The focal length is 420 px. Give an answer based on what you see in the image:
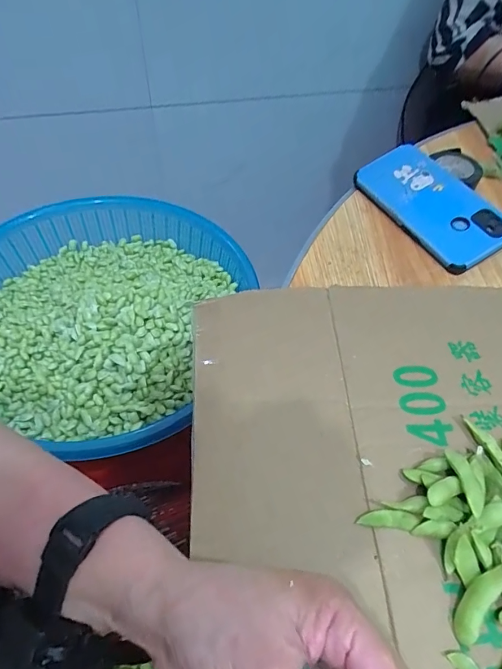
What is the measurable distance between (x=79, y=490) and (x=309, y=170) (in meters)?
1.095

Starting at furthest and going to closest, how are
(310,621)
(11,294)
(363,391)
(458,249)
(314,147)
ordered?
(314,147), (11,294), (458,249), (363,391), (310,621)

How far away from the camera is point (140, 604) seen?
177 mm

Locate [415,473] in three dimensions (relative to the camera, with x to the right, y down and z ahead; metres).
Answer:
(0.111, 0.095, 0.275)

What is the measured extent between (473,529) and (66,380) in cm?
42.0

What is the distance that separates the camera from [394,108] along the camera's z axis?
40.98 inches

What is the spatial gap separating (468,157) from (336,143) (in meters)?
0.656

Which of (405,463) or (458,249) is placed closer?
(405,463)

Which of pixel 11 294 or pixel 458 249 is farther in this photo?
pixel 11 294

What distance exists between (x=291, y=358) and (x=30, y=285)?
450 millimetres

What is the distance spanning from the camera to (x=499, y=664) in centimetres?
21.6

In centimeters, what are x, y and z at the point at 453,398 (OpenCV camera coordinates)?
(15.5, 5.1, 31.9)

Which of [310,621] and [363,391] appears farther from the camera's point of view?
[363,391]

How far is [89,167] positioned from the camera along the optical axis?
108.2 cm

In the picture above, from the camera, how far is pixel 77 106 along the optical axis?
2.594 ft

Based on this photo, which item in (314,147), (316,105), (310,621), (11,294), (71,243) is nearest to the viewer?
(310,621)

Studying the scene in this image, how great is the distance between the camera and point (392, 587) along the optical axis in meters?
0.238

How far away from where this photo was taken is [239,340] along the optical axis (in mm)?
338

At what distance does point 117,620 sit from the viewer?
189mm

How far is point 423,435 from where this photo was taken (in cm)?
29.9

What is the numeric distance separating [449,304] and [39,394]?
1.477ft

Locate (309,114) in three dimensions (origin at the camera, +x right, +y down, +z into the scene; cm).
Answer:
(13.0, -48.4, 98.8)

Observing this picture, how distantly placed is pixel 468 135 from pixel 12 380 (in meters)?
0.641
